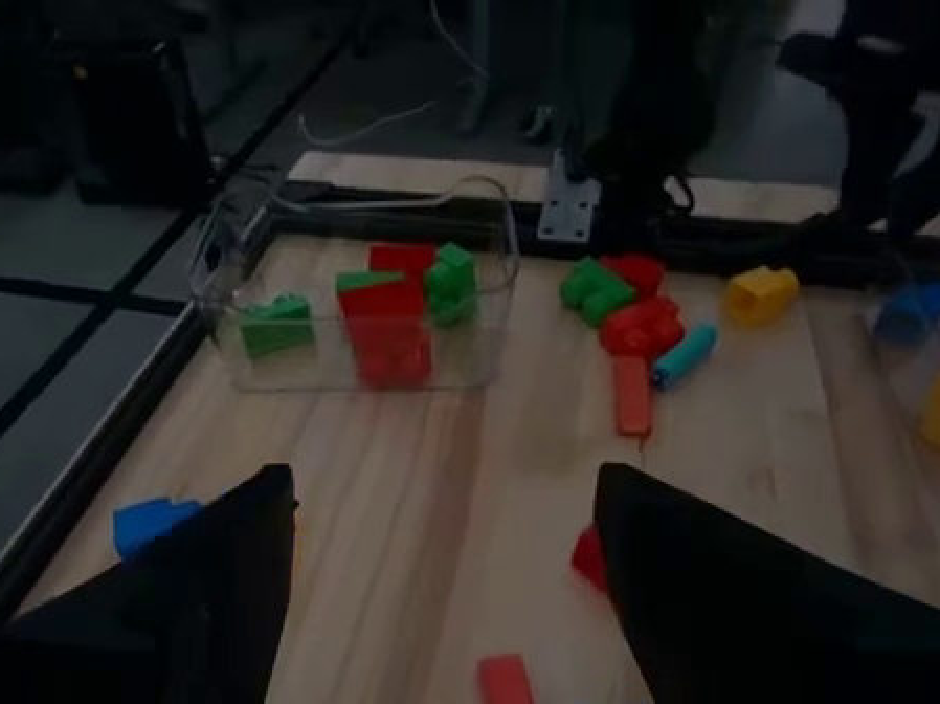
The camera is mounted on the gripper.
**Question:** If I put my fingers on the right side of the small blue block @ (141, 522), from the camera's view, are they between the small blue block @ (141, 522) and the red block @ (503, 679)?
**Answer:** Yes

**Question:** If you stood in front of the camera, facing it, which way, right or left, would you turn your head to look straight at the small blue block @ (141, 522)?
**Answer:** Right

